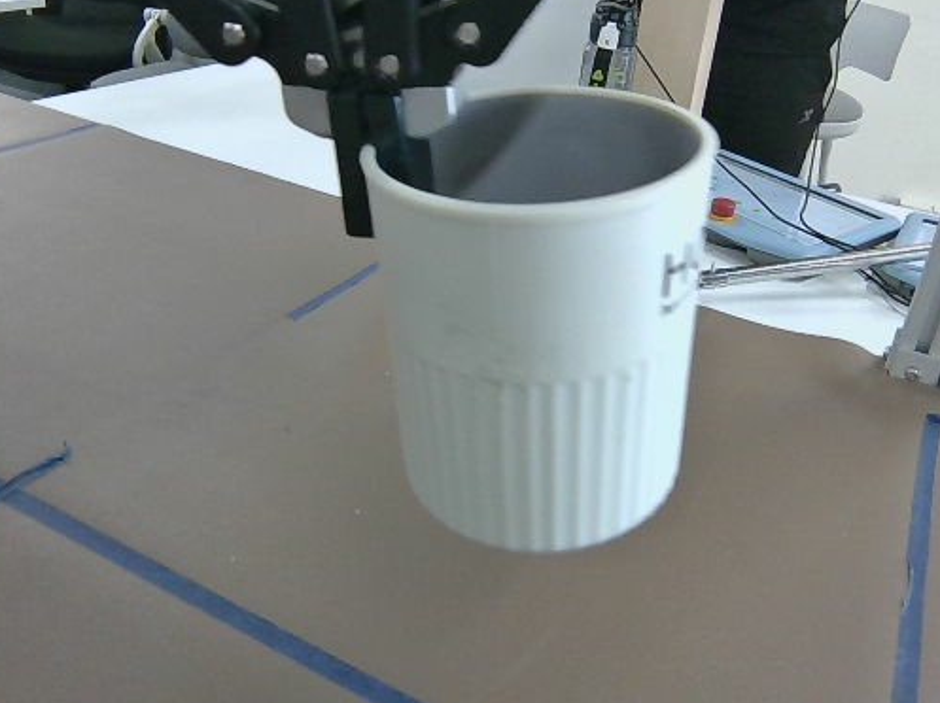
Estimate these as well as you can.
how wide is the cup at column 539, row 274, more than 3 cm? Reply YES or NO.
YES.
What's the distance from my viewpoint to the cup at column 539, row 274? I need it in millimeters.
Around 169 mm.
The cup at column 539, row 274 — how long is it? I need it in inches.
Around 4.4 in.
